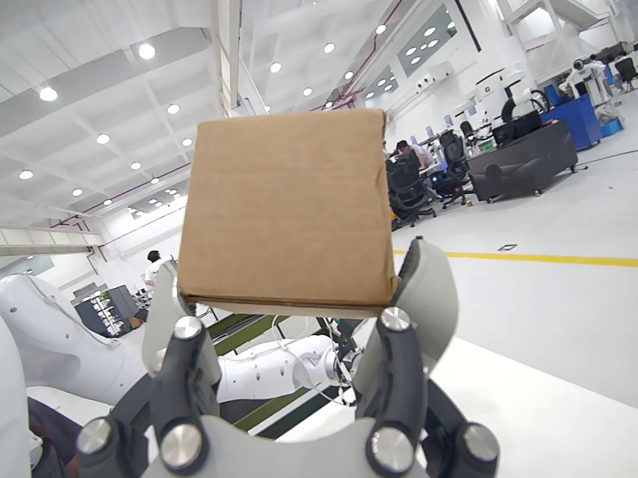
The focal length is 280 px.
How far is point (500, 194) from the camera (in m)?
2.936
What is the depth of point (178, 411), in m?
0.065
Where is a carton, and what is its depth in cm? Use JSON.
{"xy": [283, 209], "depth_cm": 10.9}
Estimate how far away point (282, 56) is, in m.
4.816
